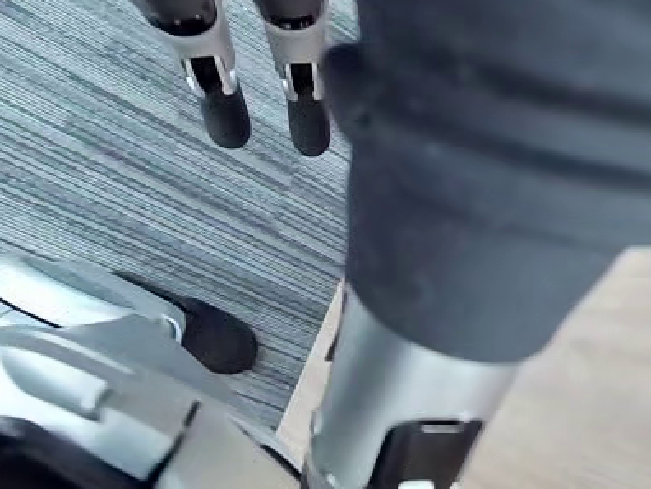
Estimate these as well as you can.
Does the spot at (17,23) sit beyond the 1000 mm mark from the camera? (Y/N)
N
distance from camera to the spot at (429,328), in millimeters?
It's 45 mm away.
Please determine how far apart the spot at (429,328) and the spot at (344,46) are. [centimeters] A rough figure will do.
roughly 3 cm
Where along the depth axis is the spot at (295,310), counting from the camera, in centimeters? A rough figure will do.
64 cm.
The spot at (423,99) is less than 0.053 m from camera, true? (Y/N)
Y
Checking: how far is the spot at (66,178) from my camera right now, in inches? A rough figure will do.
It's 23 in away.
